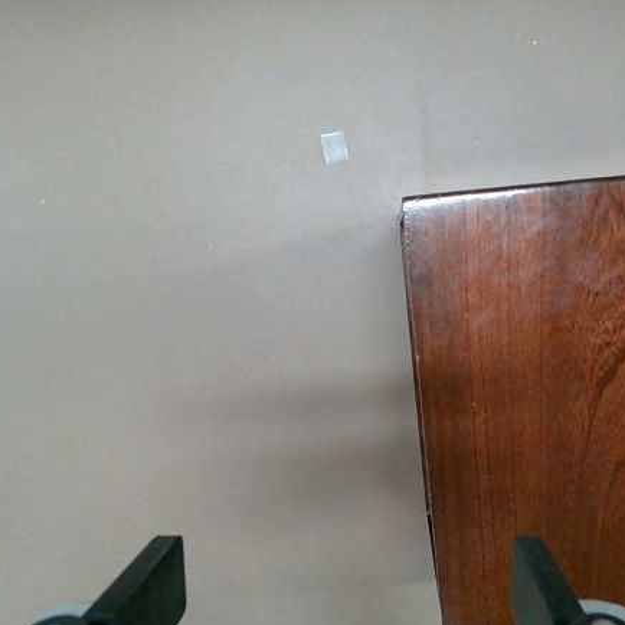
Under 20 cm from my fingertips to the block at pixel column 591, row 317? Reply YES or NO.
NO.

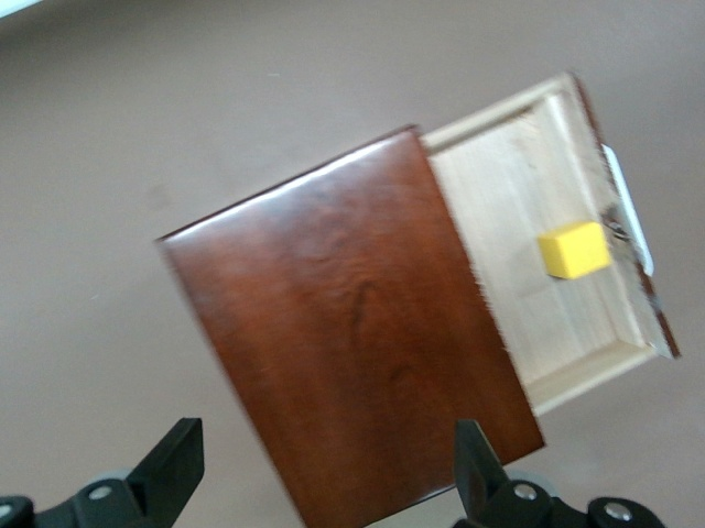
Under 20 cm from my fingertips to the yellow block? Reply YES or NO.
NO.

